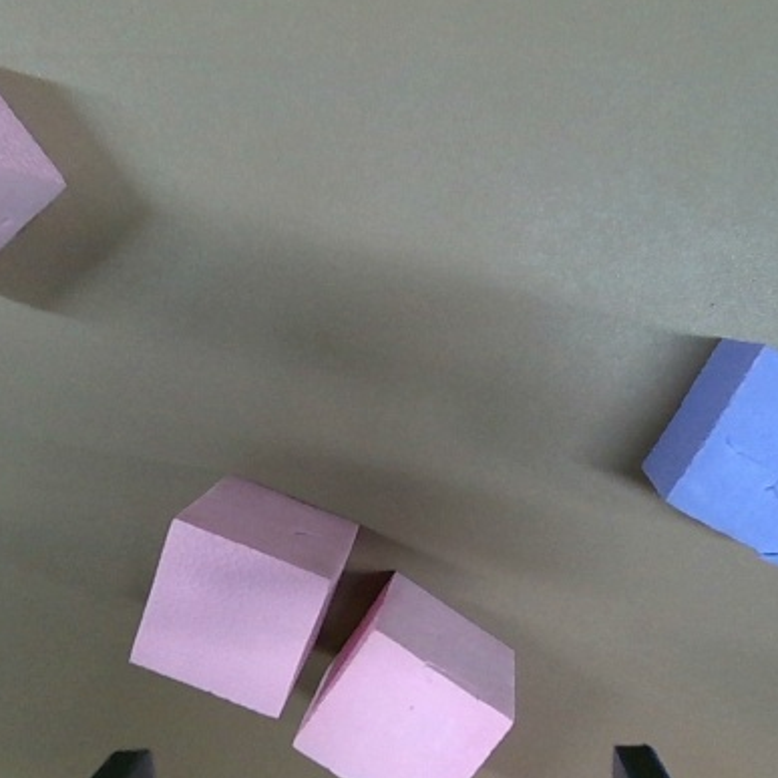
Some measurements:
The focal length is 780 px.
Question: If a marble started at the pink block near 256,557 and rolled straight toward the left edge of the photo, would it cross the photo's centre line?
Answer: No

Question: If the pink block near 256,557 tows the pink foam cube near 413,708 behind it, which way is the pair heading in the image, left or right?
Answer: Left

